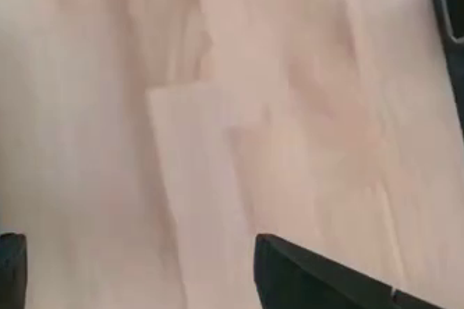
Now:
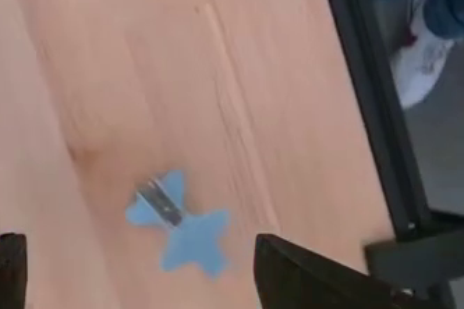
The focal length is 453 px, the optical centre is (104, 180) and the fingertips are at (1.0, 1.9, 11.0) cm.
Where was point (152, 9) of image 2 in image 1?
[338, 182]
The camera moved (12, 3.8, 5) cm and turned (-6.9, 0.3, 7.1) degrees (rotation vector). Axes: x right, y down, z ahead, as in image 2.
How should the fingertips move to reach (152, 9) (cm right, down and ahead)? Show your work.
Match in image 1: (338, 182)
Lens distortion: small
With the camera's turn undone = (338, 182) rotated by (6.9, -0.3, -7.1) degrees = (333, 98)
Shift in x = 333 - 152 = 181 px
Pixels from centre = 333 - 104 = 229 px
Depth = (focal length · move right - pixels from centre · move ahead) / shift = (453 · 12 - 229 · 5) / 181 = (5436 - 1145) / 181 = 4291 / 181 = 23.7 cm
Right of the camera = (x - centre x) · depth / focal length = (152 - 104) · 23.7 / 453 = 2.5 cm
Down from the camera = (y - centre y) · depth / focal length = (9 - 180) · 23.7 / 453 = -8.9 cm
From the fingertips = (right, down, depth) - fingertips = (2.5, -8.9, 23.7) - (1.0, 1.9, 11.0) = (1.5, -10.8, 12.7) cm
Between the fingers? no
